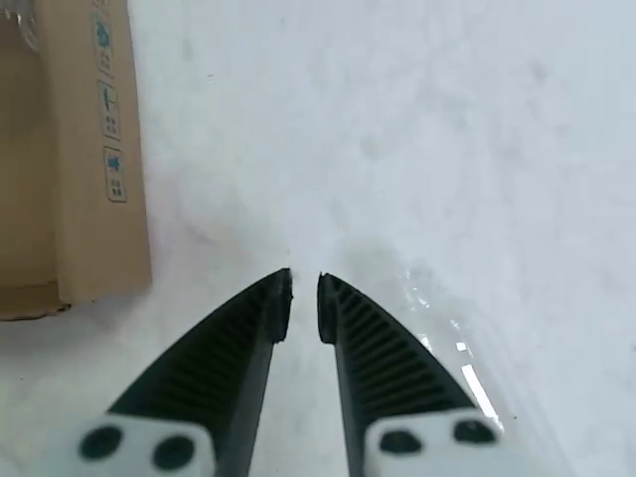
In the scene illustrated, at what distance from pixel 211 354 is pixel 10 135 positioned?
0.501 feet

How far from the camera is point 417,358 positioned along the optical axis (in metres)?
0.101

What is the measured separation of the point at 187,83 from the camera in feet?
0.610

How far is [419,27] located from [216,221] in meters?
0.111

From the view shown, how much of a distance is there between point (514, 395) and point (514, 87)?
117 mm

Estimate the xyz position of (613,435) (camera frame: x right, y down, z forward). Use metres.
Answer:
(0.108, 0.074, 0.169)

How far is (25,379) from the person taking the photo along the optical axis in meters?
0.189

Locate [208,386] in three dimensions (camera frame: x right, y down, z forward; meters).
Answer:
(-0.024, 0.030, 0.090)

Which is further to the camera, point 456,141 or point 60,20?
point 456,141

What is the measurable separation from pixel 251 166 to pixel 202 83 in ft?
0.132

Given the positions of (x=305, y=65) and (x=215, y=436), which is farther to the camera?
(x=305, y=65)

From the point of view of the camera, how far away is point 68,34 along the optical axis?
0.134 metres

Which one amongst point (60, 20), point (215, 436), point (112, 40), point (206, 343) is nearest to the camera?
point (215, 436)

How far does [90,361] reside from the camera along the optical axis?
0.187 m

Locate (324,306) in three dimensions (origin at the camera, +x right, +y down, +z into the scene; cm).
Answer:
(-0.1, 1.9, 12.8)

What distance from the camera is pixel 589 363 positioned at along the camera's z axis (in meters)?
0.169

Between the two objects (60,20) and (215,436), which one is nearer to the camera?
(215,436)

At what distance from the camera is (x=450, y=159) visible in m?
0.174

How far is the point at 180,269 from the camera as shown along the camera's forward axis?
185mm

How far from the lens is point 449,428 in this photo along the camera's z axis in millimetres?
78

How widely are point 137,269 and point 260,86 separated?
87 mm

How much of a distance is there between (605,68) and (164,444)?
0.191 metres

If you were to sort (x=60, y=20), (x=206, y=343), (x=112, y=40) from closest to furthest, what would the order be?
1. (x=206, y=343)
2. (x=60, y=20)
3. (x=112, y=40)
